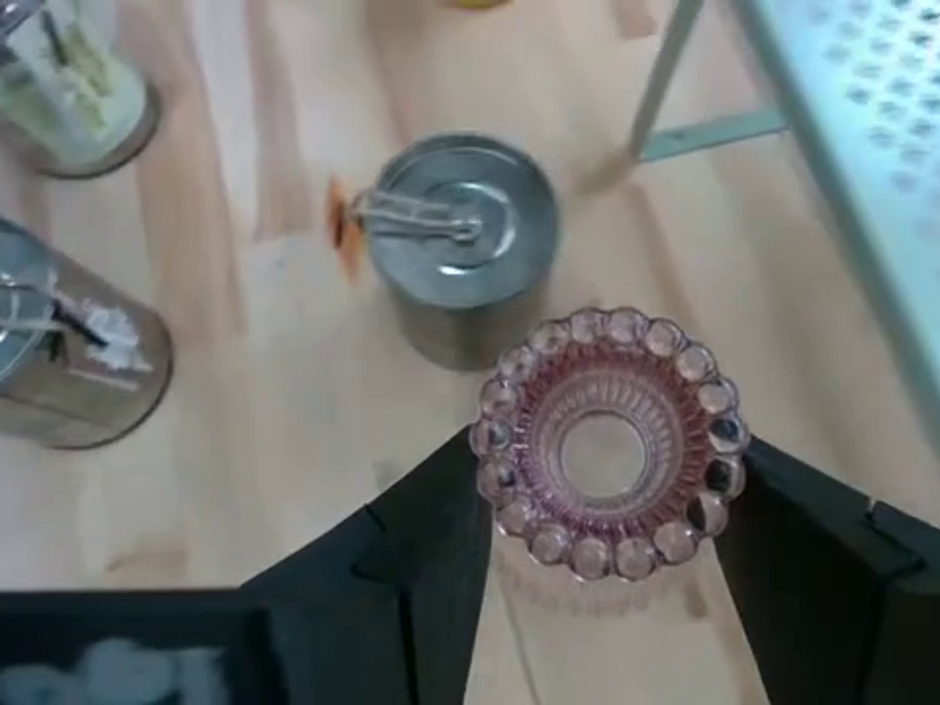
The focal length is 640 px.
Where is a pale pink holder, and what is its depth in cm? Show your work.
Position in the image: (613, 363)
Endpoints: (567, 318), (652, 573)
Size in pixels = √((652 − 567)² + (573 − 318)²) = 269 px
Physical size ≈ 4.3 cm
Depth = focal length × physical size ÷ size in pixels = 640 × 4.3 ÷ 269 = 10.2 cm
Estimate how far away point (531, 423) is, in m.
0.110
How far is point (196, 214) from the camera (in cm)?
33.3
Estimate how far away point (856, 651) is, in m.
0.065
